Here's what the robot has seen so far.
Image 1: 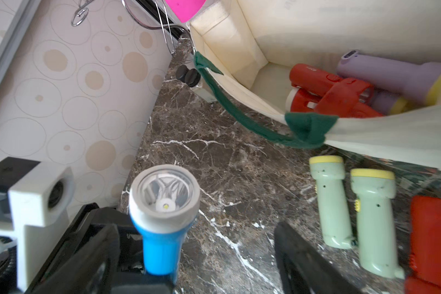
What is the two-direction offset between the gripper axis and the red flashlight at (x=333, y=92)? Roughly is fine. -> right 18cm, up 2cm
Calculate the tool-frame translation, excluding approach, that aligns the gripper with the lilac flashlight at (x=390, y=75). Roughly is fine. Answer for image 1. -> right 26cm, up 4cm
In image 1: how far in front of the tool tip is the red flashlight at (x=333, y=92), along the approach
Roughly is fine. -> 17cm
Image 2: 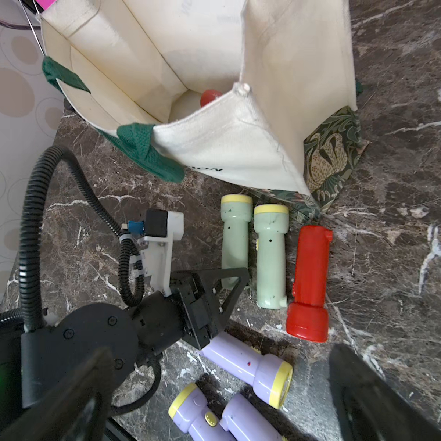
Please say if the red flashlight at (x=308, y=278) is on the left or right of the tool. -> right
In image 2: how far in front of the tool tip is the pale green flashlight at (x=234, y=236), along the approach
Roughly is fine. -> 23cm
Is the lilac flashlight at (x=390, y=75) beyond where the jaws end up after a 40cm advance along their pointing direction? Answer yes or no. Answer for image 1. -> no
